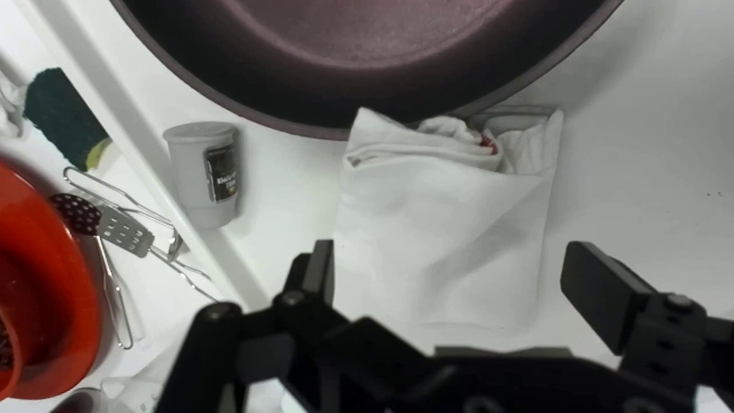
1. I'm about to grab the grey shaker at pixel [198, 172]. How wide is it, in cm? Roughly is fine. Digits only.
4
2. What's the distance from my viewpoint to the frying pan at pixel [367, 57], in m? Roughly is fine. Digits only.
0.27
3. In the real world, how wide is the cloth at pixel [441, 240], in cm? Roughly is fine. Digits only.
13
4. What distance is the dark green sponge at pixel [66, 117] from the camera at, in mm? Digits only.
315
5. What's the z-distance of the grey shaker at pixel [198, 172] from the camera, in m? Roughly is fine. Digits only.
0.28
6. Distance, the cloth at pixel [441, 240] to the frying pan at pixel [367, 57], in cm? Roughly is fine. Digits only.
13
